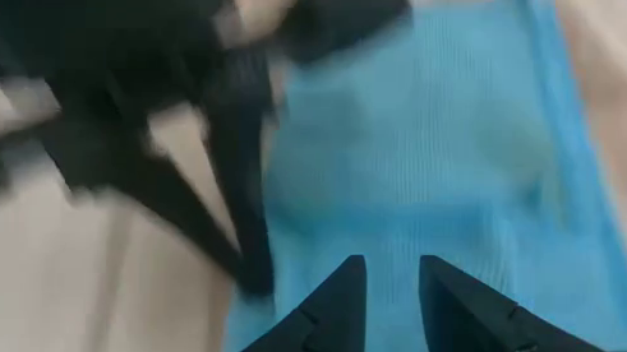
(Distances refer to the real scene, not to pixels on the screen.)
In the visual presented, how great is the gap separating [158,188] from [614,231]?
0.551 ft

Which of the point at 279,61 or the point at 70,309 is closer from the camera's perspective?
the point at 279,61

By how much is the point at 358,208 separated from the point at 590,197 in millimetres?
95

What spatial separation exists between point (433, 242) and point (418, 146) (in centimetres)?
4.8

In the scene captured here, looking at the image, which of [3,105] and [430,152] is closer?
[430,152]

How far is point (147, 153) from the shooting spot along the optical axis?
138mm

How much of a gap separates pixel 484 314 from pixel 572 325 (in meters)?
0.09

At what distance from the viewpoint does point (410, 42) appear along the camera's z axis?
8.73 inches

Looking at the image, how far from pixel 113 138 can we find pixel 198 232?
0.04 meters

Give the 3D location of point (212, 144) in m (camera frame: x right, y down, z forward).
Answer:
(-0.034, -0.010, 0.145)

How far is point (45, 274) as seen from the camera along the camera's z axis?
0.642 feet

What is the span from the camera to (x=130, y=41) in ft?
0.40

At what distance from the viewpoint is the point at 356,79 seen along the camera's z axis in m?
0.21

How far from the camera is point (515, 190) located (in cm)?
16.6

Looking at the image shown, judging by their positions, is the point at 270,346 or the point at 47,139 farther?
the point at 47,139

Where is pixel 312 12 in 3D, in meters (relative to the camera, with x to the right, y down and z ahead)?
(0.000, -0.054, 0.141)

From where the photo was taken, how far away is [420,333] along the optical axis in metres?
0.14

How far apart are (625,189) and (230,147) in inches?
6.12

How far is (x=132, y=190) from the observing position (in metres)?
0.14

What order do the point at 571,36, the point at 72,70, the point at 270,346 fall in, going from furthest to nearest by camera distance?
the point at 571,36 > the point at 72,70 > the point at 270,346

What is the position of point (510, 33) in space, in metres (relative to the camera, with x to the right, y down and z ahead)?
(0.103, -0.075, 0.212)

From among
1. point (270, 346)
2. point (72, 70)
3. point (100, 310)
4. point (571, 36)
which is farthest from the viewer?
point (571, 36)

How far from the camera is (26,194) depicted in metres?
0.23
